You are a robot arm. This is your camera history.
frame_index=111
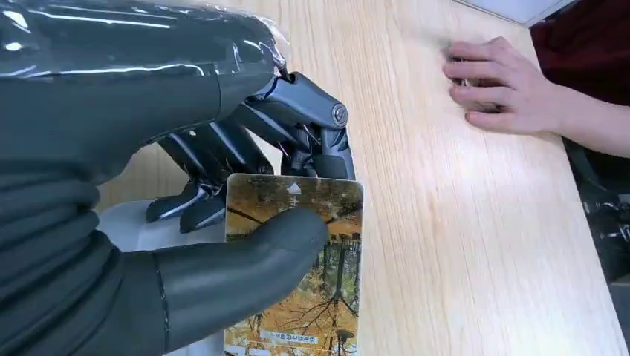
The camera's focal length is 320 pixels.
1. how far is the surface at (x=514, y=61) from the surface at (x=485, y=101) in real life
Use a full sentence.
Measured point to point, the surface at (x=485, y=101) and the surface at (x=514, y=61) are 58 millimeters apart.
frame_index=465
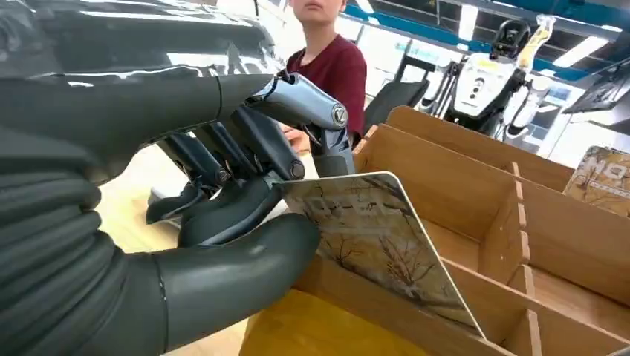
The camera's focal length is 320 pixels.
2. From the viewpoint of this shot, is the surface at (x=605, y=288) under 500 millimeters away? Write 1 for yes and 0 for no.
1
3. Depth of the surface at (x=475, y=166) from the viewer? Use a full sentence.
The distance from the camera to the surface at (x=475, y=166) is 219 millimeters.
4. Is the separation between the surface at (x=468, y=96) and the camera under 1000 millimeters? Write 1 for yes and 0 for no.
0
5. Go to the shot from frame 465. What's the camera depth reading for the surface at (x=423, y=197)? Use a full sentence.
The estimated depth of the surface at (x=423, y=197) from the camera is 242 millimeters.
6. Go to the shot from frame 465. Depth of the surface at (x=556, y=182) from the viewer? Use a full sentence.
Along the camera's viewing axis, the surface at (x=556, y=182) is 224 millimeters out.
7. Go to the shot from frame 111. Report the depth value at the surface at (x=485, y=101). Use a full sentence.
Seen from the camera, the surface at (x=485, y=101) lies at a depth of 372 millimeters.
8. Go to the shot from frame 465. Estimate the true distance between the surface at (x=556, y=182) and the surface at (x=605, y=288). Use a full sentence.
The actual distance between the surface at (x=556, y=182) and the surface at (x=605, y=288) is close to 74 millimeters.
